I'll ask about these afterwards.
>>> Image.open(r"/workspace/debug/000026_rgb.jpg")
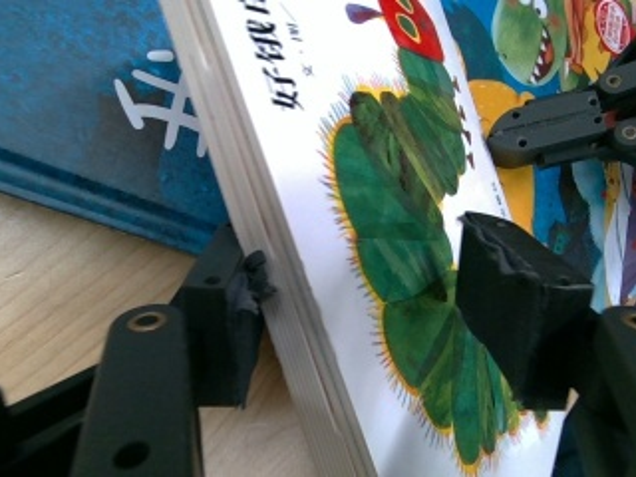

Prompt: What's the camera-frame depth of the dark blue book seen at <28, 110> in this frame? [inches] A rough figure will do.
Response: Approx. 4 in

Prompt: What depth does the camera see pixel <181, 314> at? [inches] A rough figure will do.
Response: Approx. 3 in

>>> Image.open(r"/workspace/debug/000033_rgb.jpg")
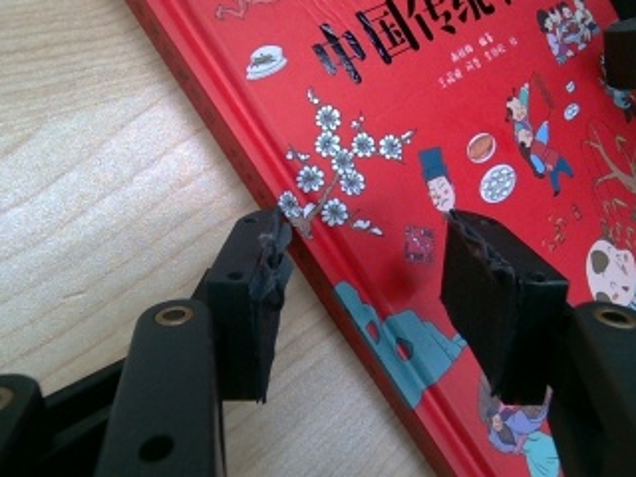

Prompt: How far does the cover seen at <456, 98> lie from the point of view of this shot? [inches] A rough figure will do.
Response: Approx. 5 in

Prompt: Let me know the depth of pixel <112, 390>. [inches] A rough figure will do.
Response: Approx. 3 in

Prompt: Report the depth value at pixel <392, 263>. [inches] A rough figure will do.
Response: Approx. 5 in

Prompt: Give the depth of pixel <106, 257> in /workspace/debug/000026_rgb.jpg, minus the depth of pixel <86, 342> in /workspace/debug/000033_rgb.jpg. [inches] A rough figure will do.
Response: 2 in

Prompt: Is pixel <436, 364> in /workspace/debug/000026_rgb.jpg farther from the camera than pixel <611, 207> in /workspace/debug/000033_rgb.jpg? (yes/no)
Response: No

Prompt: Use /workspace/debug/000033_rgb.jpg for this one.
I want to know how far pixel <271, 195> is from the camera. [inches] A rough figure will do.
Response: Approx. 4 in

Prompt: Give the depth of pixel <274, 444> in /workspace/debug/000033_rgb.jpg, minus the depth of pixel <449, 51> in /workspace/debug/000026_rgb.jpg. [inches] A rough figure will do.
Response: -3 in

